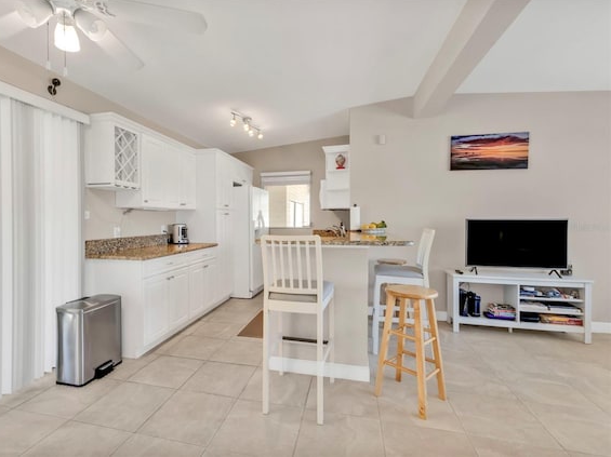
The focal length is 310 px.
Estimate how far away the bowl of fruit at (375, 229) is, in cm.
303.8
